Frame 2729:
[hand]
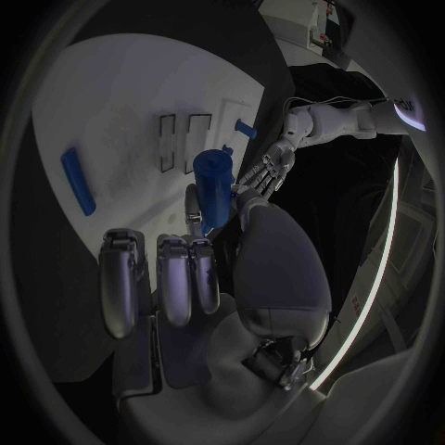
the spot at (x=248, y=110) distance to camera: 22.5cm
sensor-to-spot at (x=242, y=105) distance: 19.7cm
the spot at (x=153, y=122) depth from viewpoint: 10.2cm
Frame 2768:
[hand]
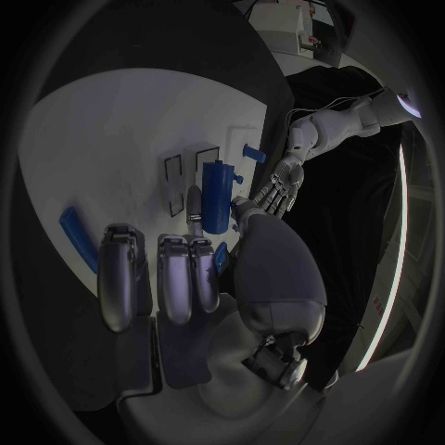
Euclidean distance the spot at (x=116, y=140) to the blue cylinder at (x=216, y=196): 9.4cm
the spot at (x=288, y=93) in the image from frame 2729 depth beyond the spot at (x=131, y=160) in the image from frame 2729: 27.6cm
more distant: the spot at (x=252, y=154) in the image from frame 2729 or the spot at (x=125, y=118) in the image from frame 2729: The spot at (x=252, y=154) in the image from frame 2729
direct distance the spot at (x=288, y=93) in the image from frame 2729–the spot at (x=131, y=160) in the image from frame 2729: 62.6cm
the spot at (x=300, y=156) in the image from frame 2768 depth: 31.9cm
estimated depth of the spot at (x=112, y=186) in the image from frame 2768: 7.7cm
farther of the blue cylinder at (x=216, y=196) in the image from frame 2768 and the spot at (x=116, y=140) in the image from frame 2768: The blue cylinder at (x=216, y=196) in the image from frame 2768
